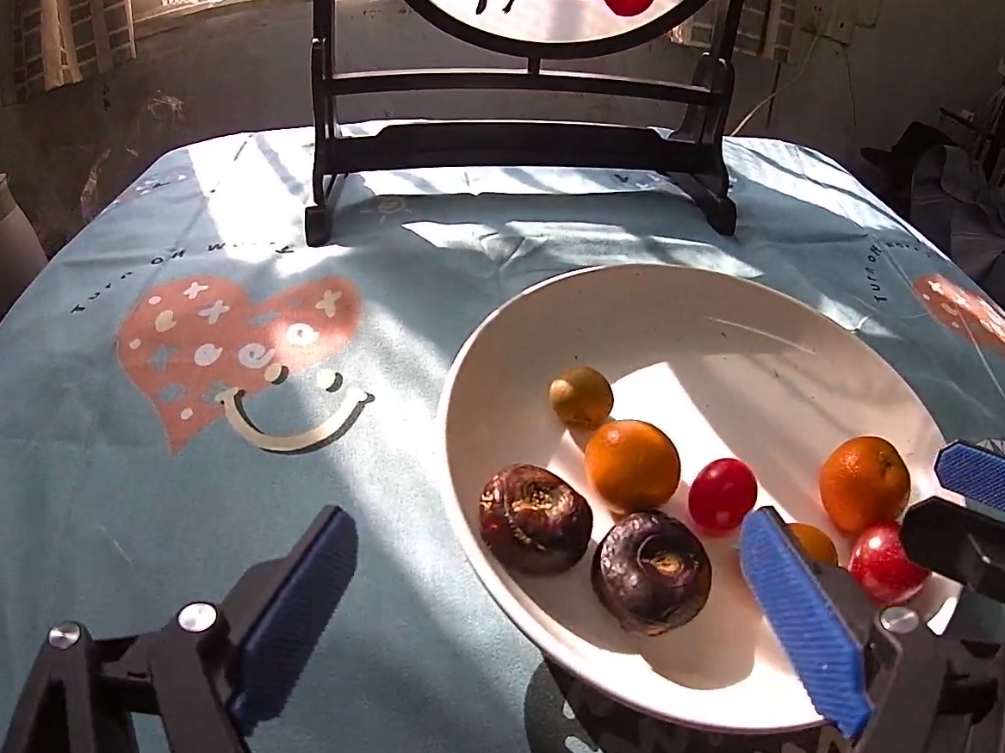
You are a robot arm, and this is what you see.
Is the dark brown wrinkled fruit near x=535, y=519's width under 0.02 m? (yes/no)
no
quick check: the white plate near x=726, y=364 or the dark brown wrinkled fruit near x=535, y=519 closer to cam?
the dark brown wrinkled fruit
